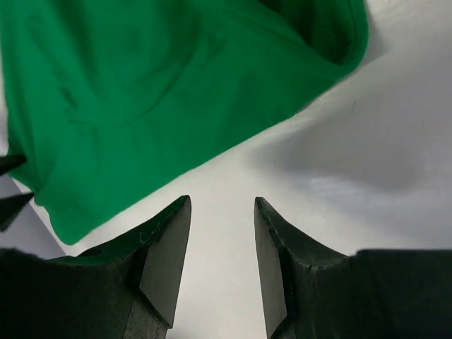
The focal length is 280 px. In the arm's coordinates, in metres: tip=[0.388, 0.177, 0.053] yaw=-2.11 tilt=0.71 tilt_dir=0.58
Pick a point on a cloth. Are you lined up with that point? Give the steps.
Cloth: pixel (128, 93)
Spot straight below the gripper: (254, 176)
Gap right in the picture ~ -0.098 m
Gap up in the picture ~ 0.036 m
Picture right, in the arm's axes = (cos(yaw), sin(yaw)) = (cos(-2.11), sin(-2.11)) = (-0.513, -0.858)
Picture up, in the arm's axes = (-sin(yaw), cos(yaw)) = (0.858, -0.513)
Move = gap right * picture right + gap up * picture up = -0.098 * (-0.513, -0.858) + 0.036 * (0.858, -0.513) = (0.081, 0.066) m
New position = tip + move = (0.388, 0.177) + (0.081, 0.066) = (0.469, 0.243) m
Length of the move = sqrt(0.081**2 + 0.066**2) = 0.104 m
Lined up (within 0.02 m)? 0.104 >= 0.02, so no
